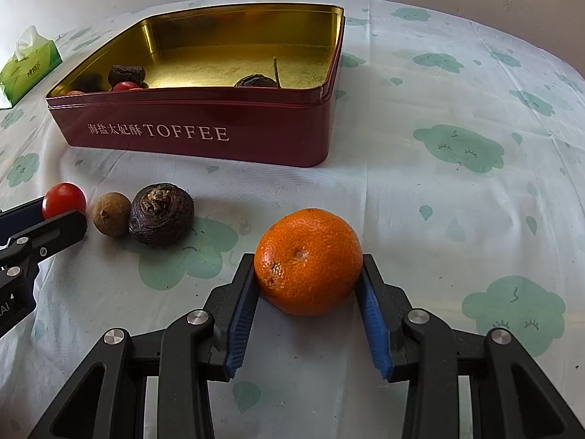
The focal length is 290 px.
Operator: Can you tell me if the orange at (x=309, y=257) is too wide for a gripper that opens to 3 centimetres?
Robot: yes
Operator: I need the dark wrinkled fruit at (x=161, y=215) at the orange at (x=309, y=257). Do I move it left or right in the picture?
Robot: right
